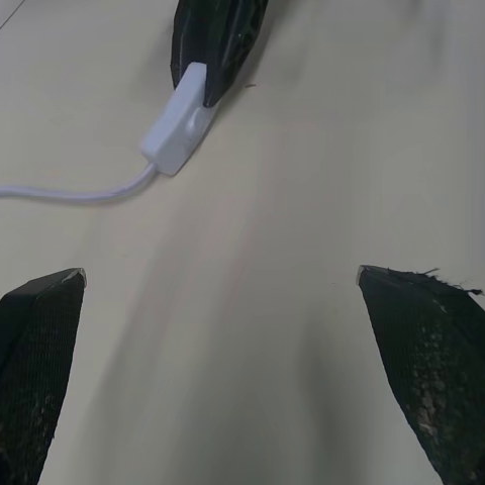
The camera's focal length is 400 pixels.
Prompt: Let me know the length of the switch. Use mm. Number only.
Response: 48

